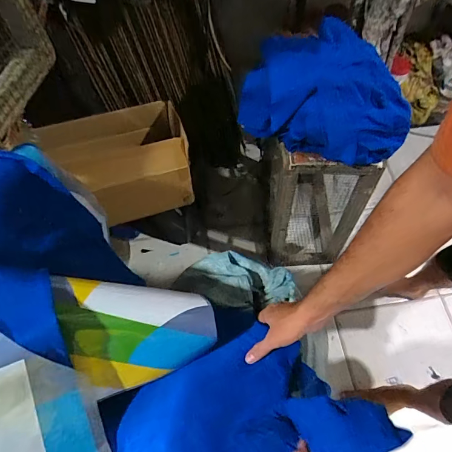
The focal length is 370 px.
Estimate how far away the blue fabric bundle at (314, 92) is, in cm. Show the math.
Edges: (238, 104), (409, 105)
Actual size ~ 38.0 cm
Size in pixels = sqrt((409 - 238)**2 + (105 - 104)**2) = 171 px
Distance = focal length * actual size / size in pixels = 370 * 38.0 / 171 = 82.2 cm
